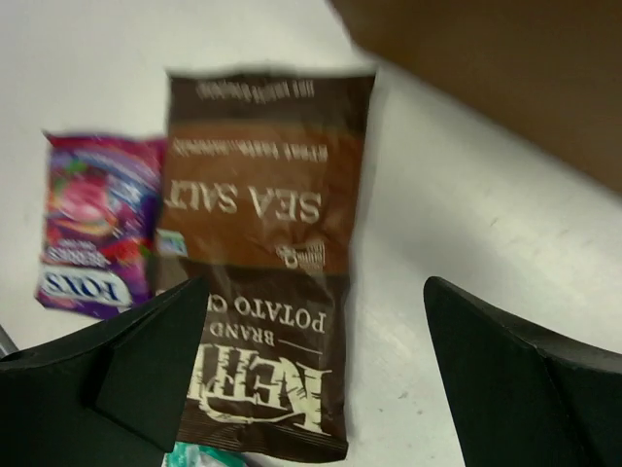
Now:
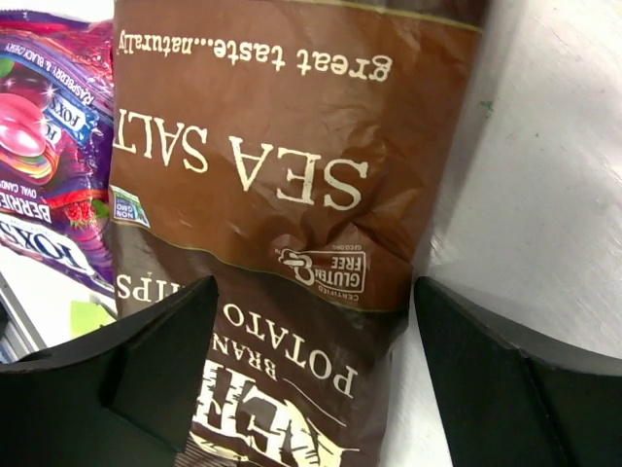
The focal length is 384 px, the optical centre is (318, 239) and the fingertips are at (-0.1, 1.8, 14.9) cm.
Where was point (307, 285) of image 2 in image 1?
[293, 268]
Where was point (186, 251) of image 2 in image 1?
[212, 265]
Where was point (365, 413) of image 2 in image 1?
[333, 342]
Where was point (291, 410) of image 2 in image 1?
[284, 364]
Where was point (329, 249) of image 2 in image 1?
[304, 243]
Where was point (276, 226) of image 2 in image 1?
[276, 234]
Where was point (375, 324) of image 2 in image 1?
[333, 281]
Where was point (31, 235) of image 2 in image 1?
[78, 280]
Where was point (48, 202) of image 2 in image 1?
[102, 251]
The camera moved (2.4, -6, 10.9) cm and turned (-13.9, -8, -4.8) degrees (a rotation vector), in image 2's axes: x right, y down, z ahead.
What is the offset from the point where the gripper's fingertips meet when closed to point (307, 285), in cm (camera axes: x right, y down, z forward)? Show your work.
Same point in image 1: (293, 268)
Lens distortion: small
Without the rotation = (293, 268) rotated by (13.9, 8, 4.8) degrees = (349, 174)
Disparity in y = 174 − 285 = -111 px
Pixels from centre = 174 − 239 = -65 px
Depth = (focal length × move down − pixels from centre × move ahead) / disparity = (384 × (-6) − (-65) × 10.9) / (-111) = (-2304 − (-708.5)) / (-111) = -1595.5 / (-111) = 14.4 cm
Right of the camera = (x − centre x) × depth / focal length = (307 − 318) × 14.4 / 384 = -0.4 cm
Down from the camera = (y − centre y) × depth / focal length = (285 − 239) × 14.4 / 384 = 1.7 cm
From the fingertips = (right, down, depth) − fingertips = (-0.4, 1.7, 14.4) − (-0.1, 1.8, 14.9) = (-0.3, -0.1, -0.5) cm
Between the fingers? yes
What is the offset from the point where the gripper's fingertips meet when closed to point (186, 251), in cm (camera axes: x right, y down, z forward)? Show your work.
Same point in image 1: (212, 265)
Lens distortion: small
Without the rotation = (212, 265) rotated by (13.9, 8, 4.8) degrees = (269, 165)
Disparity in y = 165 − 251 = -86 px
Pixels from centre = 165 − 239 = -74 px
Depth = (focal length × move down − pixels from centre × move ahead) / disparity = (384 × (-6) − (-74) × 10.9) / (-86) = (-2304 − (-806.6)) / (-86) = -1497.4 / (-86) = 17.4 cm
Right of the camera = (x − centre x) × depth / focal length = (186 − 318) × 17.4 / 384 = -6.0 cm
Down from the camera = (y − centre y) × depth / focal length = (251 − 239) × 17.4 / 384 = 0.5 cm
From the fingertips = (right, down, depth) − fingertips = (-6.0, 0.5, 17.4) − (-0.1, 1.8, 14.9) = (-5.9, -1.3, 2.5) cm
Between the fingers? no
